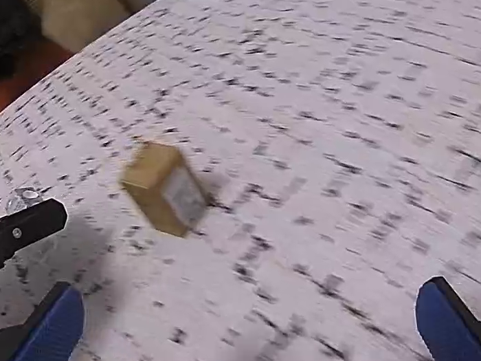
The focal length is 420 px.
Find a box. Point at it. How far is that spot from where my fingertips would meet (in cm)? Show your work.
Where the fingertips would meet: at (252, 278), depth ≈ 12.9 cm
Box: at (158, 178), depth ≈ 21.3 cm
Ahead = object depth - fingertip depth = 21.3 - 12.9 = 8.4 cm
Right of the fingertips ≈ -4.7 cm
Down from the fingertips ≈ -2.8 cm
Distance = √(ahead² + right² + down²) = √(8.4² + (-4.7)² + (-2.8)²) = 10.0 cm
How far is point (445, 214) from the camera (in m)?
0.197
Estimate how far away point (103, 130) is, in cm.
34.8
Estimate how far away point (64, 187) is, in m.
0.308
